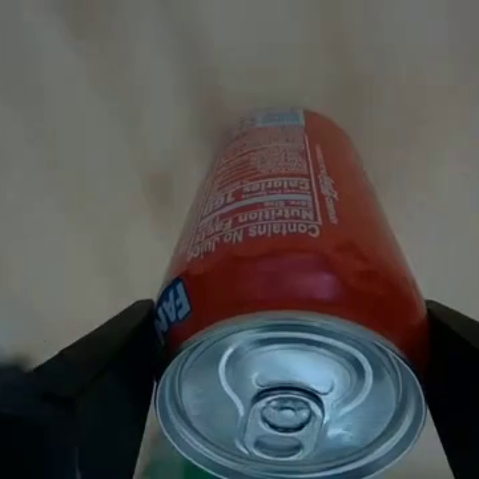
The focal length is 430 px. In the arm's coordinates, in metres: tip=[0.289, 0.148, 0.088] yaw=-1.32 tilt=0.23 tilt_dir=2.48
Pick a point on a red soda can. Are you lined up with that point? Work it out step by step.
Red soda can: at (292, 298)
Spot straight below the gripper: (282, 316)
Offset right in the picture ~ 0.003 m
Offset up in the picture ~ 0.026 m
Picture right, in the arm's axes = (cos(yaw), sin(yaw)) = (cos(-1.32), sin(-1.32)) = (0.248, -0.969)
Picture up, in the arm's axes = (-sin(yaw), cos(yaw)) = (0.969, 0.248)
Move = offset right * picture right + offset up * picture up = 0.003 * (0.248, -0.969) + 0.026 * (0.969, 0.248) = (0.026, 0.004) m
New position = tip + move = (0.289, 0.148) + (0.026, 0.004) = (0.315, 0.152) m
Length of the move = sqrt(0.026**2 + 0.004**2) = 0.026 m
Lined up (within 0.02 m)? 0.026 >= 0.02, so no
